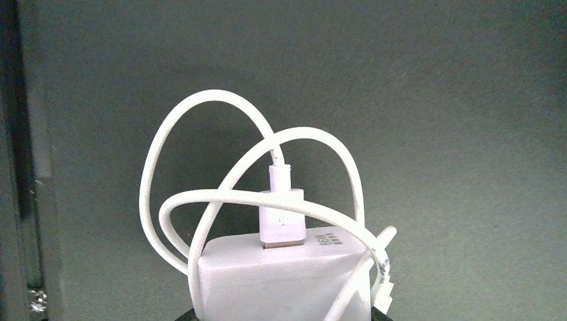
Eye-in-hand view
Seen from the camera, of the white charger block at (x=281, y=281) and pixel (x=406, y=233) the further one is pixel (x=406, y=233).
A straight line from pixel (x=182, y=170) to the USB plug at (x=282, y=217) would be seven centimetres long.
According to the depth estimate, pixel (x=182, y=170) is fourteen centimetres from the camera.
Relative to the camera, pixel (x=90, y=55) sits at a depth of thirteen centimetres.
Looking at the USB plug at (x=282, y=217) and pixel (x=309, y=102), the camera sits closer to the USB plug at (x=282, y=217).
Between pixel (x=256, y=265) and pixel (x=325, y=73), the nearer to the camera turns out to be pixel (x=256, y=265).
